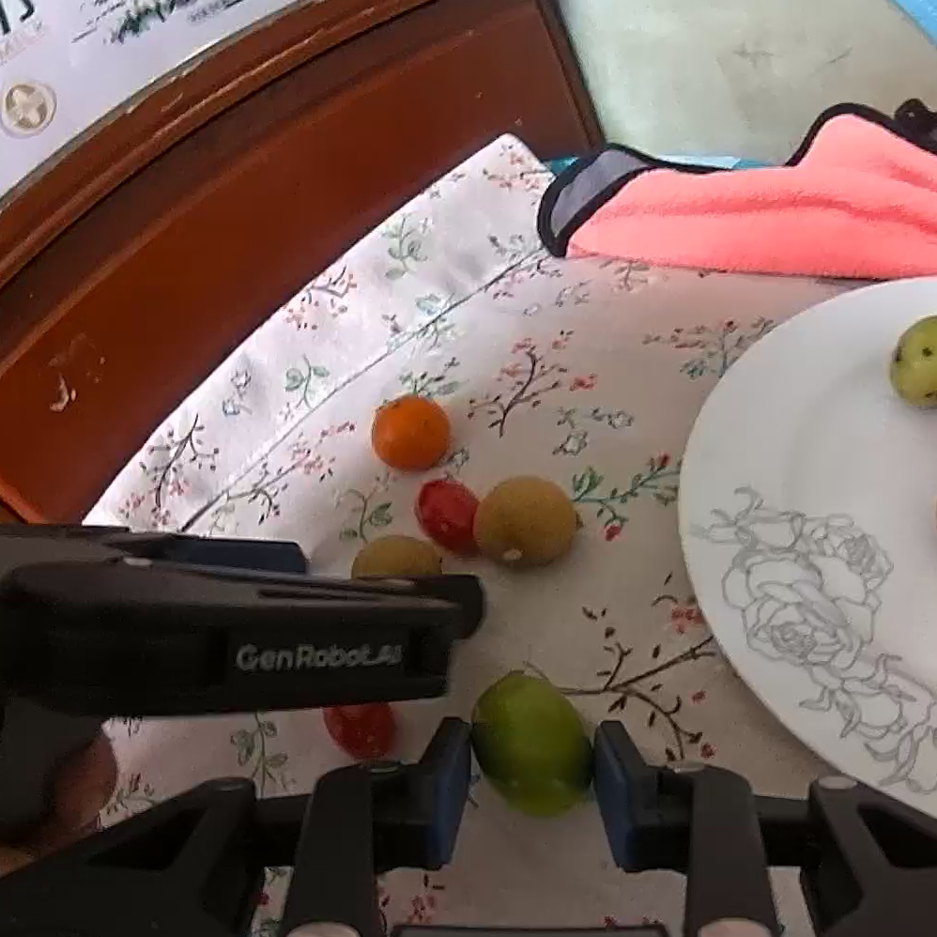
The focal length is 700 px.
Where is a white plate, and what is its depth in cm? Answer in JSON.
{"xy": [899, 658], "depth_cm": 15.3}
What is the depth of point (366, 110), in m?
0.315
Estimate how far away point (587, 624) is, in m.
0.198
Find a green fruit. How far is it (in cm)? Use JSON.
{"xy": [534, 751], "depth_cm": 13.0}
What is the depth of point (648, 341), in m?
0.267
